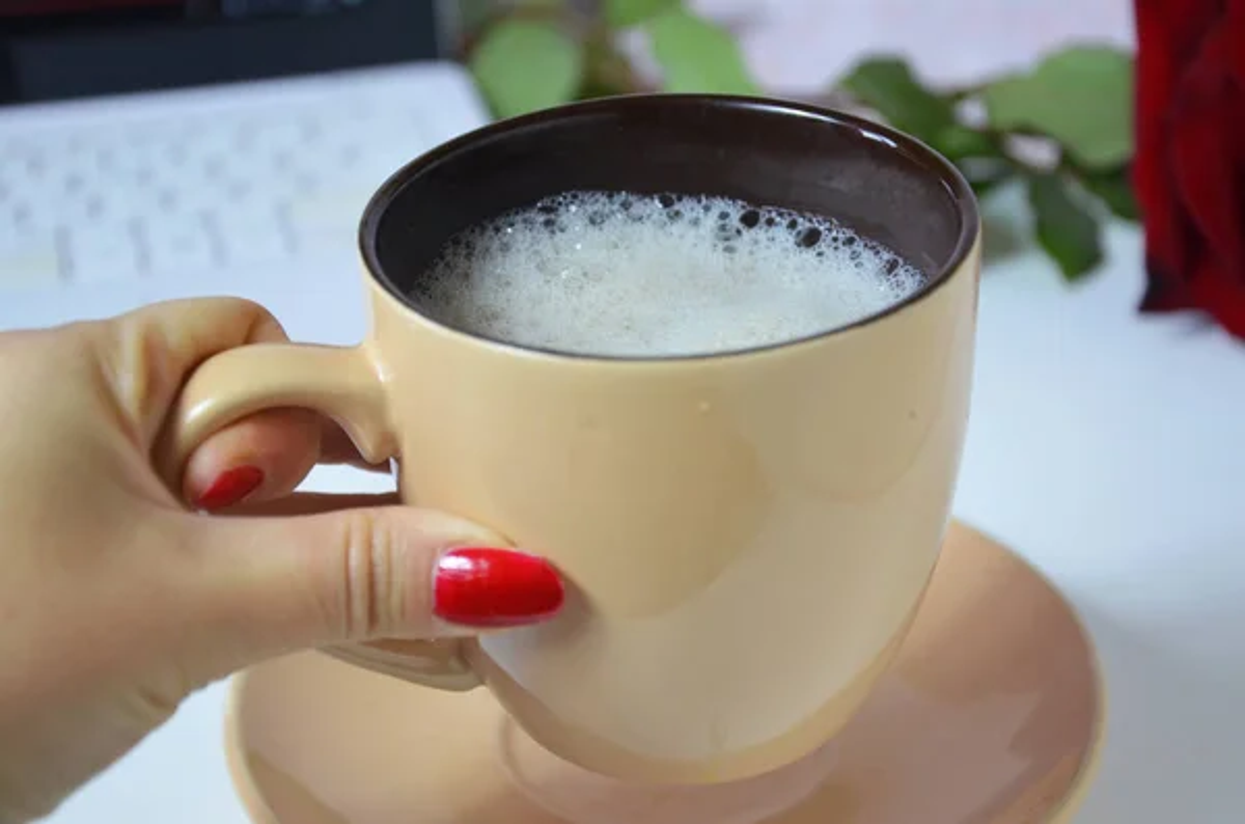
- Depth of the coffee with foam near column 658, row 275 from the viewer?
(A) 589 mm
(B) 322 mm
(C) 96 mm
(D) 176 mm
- B
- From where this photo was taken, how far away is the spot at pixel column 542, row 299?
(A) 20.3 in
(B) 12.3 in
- B
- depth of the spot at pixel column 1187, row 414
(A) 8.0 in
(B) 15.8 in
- B
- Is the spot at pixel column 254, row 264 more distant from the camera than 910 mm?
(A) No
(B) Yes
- A
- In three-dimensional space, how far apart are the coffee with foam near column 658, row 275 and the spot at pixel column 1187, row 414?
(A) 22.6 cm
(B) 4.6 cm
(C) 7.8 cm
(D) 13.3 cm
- D
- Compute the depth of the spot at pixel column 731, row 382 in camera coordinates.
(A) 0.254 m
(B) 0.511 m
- A
